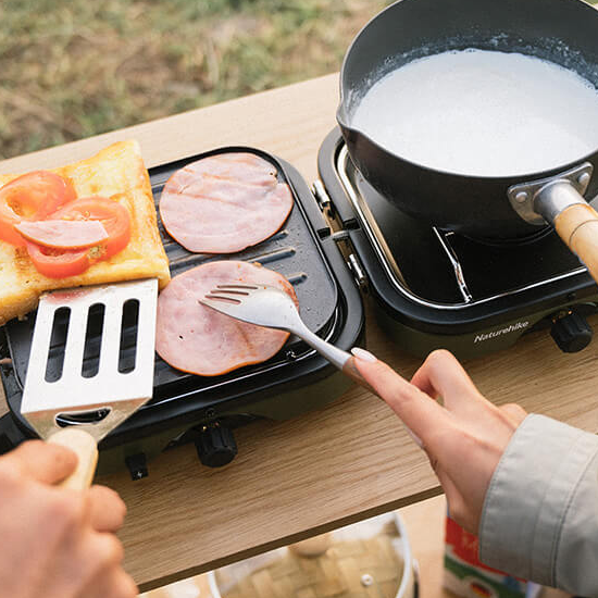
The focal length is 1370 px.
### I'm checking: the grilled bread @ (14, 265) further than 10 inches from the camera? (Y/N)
Y

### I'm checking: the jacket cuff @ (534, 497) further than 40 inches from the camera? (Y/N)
N

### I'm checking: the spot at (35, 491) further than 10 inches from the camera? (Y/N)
Y

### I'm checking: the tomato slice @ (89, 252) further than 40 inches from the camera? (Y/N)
N

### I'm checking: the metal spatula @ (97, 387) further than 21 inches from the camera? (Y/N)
Y

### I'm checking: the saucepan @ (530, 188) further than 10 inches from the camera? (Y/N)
Y

